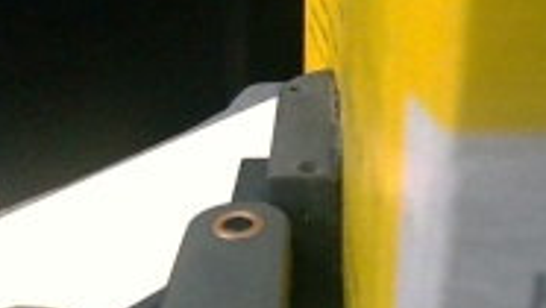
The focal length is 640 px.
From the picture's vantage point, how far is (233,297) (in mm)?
65

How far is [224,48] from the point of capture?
1.66 metres

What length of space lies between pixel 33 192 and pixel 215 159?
2.952ft

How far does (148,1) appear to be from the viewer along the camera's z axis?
1432 millimetres

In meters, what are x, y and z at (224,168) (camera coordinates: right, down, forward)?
(-0.045, 0.013, 0.627)

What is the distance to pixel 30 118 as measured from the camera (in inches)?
52.82

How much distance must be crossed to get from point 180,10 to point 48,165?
1.486 ft

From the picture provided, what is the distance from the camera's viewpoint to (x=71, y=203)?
59.0 centimetres

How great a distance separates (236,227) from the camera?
78mm

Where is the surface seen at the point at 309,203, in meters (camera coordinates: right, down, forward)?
(0.005, 0.006, 0.083)

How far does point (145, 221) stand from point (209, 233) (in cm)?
49.6

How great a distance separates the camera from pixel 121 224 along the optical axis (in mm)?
559

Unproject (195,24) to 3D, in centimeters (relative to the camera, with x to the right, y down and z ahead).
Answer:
(-18.7, -31.6, 155.5)

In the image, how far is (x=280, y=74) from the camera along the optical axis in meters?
1.84

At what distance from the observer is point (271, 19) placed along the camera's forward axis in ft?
5.69

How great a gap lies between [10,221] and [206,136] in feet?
0.67
